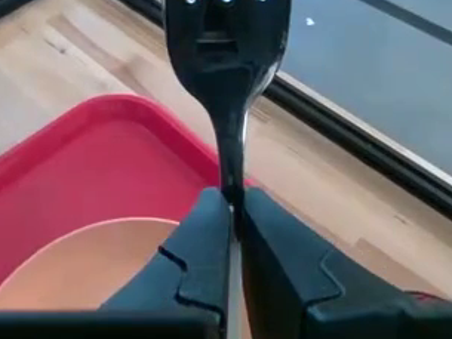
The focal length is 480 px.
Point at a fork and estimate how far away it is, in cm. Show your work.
Location: (227, 34)
Edges: (166, 39), (285, 39)
Span in pixels = 285 − 166 = 119 px
Physical span ≈ 2.5 cm
Depth = focal length × physical span / span in pixels = 480 × 2.5 / 119 = 10.1 cm
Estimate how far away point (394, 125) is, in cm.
160.4
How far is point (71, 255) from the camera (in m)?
0.401
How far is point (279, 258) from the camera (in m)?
0.072
